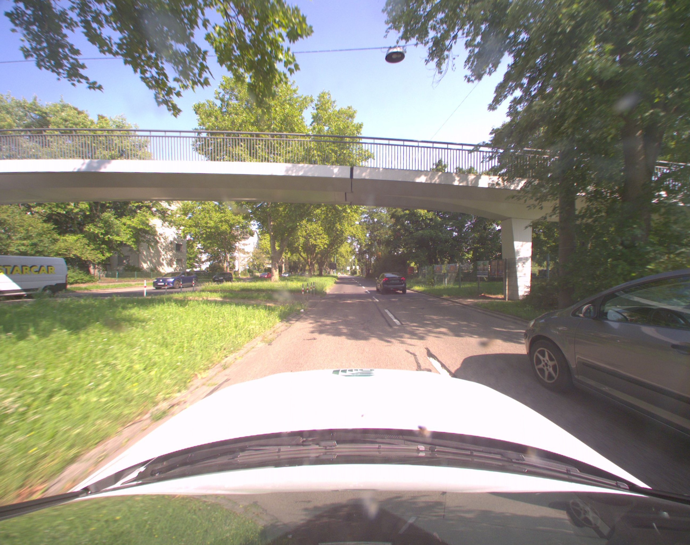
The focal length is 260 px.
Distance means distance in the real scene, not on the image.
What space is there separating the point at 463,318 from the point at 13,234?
31990mm

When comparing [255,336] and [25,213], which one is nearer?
[255,336]

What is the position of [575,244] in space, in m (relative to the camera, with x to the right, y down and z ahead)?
(6.60, -0.75, 7.54)

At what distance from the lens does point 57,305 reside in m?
7.83

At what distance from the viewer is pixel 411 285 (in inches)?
872

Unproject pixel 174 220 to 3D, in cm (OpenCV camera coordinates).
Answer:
(-2597, -740, 3826)

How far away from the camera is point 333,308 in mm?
11201

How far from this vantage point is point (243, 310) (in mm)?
7501

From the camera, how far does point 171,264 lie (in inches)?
1760

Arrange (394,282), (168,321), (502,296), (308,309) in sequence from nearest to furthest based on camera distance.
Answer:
(168,321), (308,309), (502,296), (394,282)

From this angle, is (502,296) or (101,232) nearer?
(502,296)

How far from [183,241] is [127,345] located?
52.1 metres

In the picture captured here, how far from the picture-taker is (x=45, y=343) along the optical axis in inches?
146

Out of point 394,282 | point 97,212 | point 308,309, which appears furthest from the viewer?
point 97,212

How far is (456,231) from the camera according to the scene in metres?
26.9

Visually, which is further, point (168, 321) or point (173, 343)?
point (168, 321)

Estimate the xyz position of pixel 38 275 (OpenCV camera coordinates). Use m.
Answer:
(-18.40, 0.26, 15.29)

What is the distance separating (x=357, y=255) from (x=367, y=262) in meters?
4.49

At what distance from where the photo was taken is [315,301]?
46.2 ft

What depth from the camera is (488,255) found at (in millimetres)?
26331

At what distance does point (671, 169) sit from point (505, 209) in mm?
6518

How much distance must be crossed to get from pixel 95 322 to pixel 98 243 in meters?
30.4

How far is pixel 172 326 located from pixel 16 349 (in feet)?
7.17
